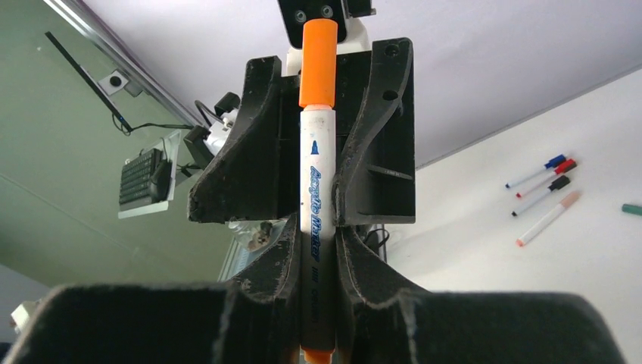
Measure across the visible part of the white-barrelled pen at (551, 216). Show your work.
Actual size: about 12.6 cm
Edge pixels: (519, 245), (578, 192)
Size in pixels = sqrt((578 - 519)^2 + (245 - 192)^2) = 79 px
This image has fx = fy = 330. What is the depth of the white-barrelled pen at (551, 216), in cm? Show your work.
Depth = focal length * actual size / size in pixels = 330 * 12.6 / 79 = 52.6 cm
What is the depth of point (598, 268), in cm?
43.3
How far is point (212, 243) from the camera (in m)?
1.762
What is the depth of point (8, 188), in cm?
134.9
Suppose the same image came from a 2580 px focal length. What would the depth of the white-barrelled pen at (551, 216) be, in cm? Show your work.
Depth = focal length * actual size / size in pixels = 2580 * 12.6 / 79 = 411.5 cm
